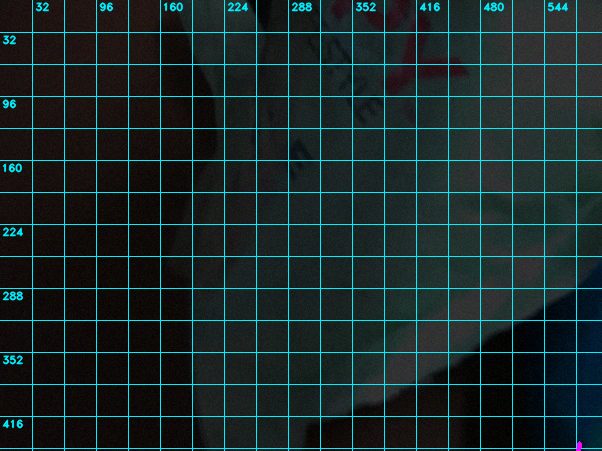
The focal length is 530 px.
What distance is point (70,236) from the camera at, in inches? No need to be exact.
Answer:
5
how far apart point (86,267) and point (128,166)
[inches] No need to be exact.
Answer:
1
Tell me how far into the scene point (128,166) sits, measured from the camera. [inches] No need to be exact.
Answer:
5
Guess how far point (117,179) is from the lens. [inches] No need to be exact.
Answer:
5
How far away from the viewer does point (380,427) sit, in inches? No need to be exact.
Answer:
3
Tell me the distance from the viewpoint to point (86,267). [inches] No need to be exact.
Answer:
5
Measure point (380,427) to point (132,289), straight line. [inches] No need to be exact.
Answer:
2
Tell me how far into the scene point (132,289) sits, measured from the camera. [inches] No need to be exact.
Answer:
5
